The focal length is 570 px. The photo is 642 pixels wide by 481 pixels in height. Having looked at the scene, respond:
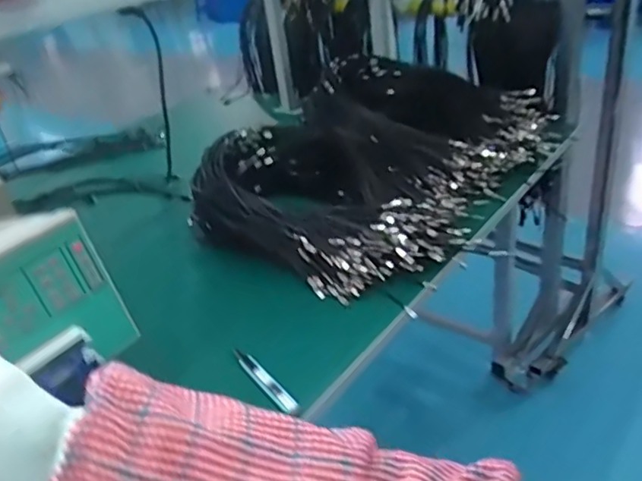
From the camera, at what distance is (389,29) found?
4.054 feet

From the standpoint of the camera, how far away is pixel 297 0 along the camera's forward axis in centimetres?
156.5

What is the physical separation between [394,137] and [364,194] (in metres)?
0.158

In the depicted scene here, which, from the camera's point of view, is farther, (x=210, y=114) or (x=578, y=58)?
(x=210, y=114)

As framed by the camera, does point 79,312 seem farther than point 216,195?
No

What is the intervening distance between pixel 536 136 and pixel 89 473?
1.033 metres

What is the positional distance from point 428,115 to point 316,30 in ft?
1.805

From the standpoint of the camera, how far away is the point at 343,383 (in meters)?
0.893

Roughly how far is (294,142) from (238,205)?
0.238 meters

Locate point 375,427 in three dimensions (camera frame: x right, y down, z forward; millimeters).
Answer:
(157, 538, 1648)

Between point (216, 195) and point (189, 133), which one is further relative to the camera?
point (189, 133)

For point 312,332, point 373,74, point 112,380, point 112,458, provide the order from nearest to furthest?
1. point 112,458
2. point 112,380
3. point 312,332
4. point 373,74

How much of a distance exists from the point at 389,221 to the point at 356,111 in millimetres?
295

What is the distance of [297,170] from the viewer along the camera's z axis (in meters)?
1.112

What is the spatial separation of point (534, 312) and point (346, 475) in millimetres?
1352

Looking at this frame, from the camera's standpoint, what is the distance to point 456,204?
923 mm

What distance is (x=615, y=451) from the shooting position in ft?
5.258

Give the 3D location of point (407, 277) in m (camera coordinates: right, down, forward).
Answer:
(0.130, 0.055, 0.861)

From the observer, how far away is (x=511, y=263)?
145.9 centimetres

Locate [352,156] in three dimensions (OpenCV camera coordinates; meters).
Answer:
(0.053, -0.144, 0.981)

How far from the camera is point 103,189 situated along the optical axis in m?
1.283

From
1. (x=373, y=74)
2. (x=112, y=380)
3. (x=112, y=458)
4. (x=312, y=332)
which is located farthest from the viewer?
(x=373, y=74)

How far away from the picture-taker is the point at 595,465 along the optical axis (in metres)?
1.603
